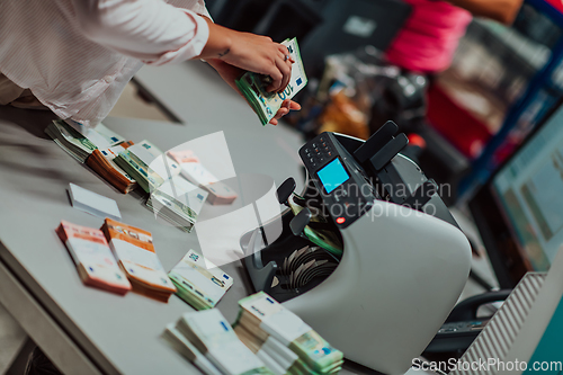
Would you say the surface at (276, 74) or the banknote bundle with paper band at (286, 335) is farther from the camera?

surface at (276, 74)

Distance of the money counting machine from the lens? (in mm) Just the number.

756

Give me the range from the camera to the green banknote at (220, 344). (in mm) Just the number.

674

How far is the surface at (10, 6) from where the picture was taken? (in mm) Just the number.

783

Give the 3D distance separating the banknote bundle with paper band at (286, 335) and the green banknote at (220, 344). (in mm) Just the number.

79

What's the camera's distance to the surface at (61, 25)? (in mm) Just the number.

797

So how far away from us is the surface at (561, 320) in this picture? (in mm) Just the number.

766

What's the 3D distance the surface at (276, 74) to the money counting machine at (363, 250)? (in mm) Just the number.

272

